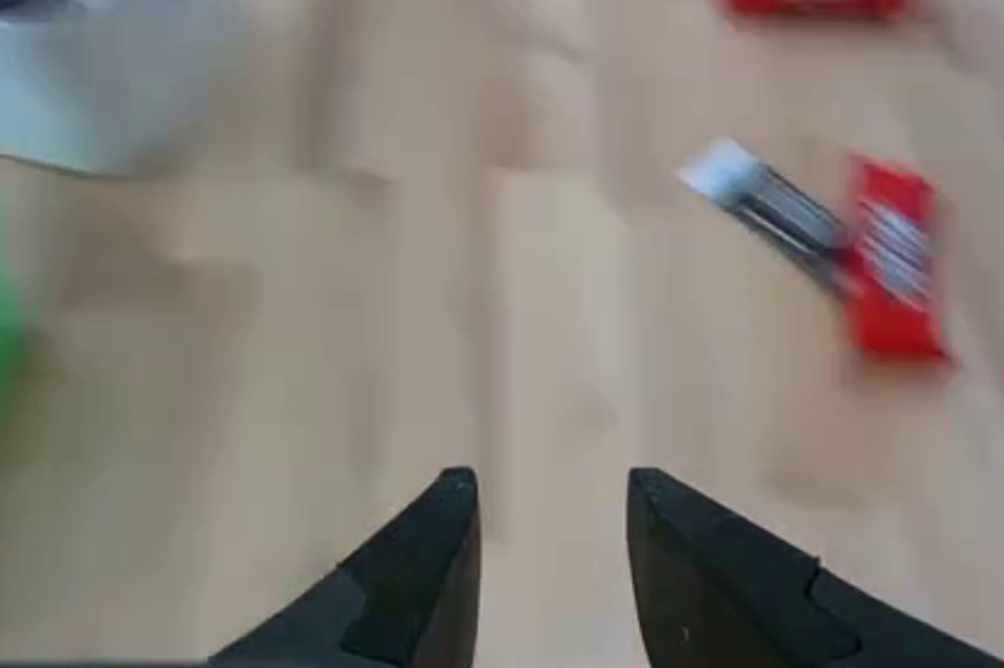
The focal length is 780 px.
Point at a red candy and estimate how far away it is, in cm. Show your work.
Pixel: (894, 288)
Edges: (846, 265), (932, 257)
Apparent size = √((932 − 846)² + (265 − 257)²) = 86 px
Physical size ≈ 3.1 cm
Distance from the camera = focal length × physical size ÷ apparent size = 780 × 3.1 ÷ 86 = 28.1 cm
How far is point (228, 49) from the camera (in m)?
0.356
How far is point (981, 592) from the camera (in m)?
0.243
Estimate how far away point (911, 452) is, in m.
0.266
